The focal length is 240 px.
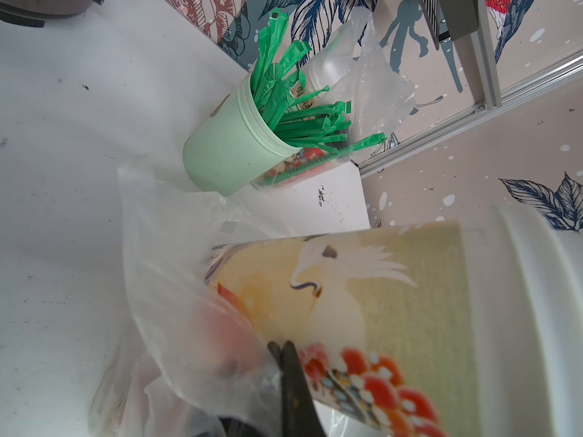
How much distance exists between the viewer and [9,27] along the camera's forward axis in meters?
0.24

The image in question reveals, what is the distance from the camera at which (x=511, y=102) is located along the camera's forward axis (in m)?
0.71

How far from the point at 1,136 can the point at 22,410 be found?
223 mm

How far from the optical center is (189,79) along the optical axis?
0.42 meters

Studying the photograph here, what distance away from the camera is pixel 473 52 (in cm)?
59.2

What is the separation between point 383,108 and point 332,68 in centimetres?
13.5

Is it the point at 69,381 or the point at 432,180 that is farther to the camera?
the point at 432,180

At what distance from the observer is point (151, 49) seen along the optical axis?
0.37 m

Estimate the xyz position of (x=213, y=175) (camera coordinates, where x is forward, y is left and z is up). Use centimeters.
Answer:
(34.2, 11.2, 5.7)

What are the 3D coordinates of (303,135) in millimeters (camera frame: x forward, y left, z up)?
(309, -14, 98)

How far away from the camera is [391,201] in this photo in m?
0.88

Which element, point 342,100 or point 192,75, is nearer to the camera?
point 342,100

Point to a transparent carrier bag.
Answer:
(172, 283)

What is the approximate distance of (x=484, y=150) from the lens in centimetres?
72.8

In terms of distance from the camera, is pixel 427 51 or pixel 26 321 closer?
pixel 26 321

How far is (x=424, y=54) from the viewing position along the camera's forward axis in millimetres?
625

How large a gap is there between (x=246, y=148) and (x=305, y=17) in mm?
407

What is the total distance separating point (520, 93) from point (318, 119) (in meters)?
0.73
